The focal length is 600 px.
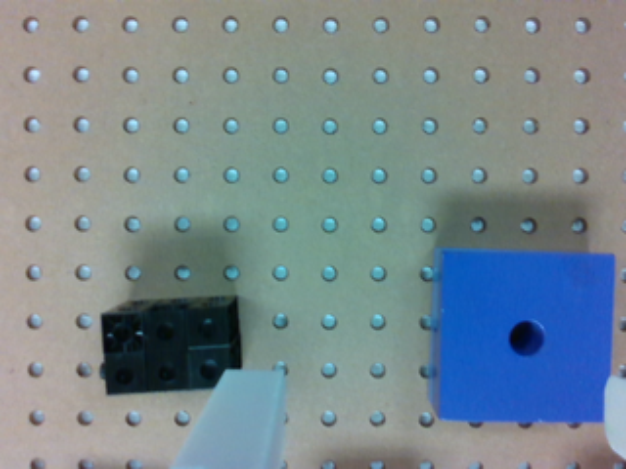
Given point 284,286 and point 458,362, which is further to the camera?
point 284,286

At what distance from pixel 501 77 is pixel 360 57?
0.236 ft

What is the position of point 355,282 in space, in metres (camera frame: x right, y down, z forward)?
(0.021, 0.025, 0.311)

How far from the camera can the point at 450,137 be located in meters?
0.307

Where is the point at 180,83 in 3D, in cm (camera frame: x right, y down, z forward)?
(-6.8, -7.7, 30.9)

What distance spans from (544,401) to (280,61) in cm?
20.9

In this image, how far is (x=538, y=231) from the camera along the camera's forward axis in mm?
309

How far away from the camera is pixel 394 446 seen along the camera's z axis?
315 mm

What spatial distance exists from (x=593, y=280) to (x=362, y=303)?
11.0 centimetres

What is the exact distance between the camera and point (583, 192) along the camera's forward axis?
308 millimetres

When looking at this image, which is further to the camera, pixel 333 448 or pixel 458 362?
pixel 333 448

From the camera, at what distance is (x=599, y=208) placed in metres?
0.308

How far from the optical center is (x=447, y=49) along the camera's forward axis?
305 mm

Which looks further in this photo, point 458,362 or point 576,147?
point 576,147

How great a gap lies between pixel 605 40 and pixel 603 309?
0.446 ft

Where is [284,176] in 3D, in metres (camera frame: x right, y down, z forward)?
(-0.015, -0.029, 0.310)

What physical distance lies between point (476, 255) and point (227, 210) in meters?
0.126

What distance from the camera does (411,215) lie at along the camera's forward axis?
1.014ft

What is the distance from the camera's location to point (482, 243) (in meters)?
0.309

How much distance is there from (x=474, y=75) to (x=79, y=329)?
0.792 feet

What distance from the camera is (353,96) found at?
1.007 ft
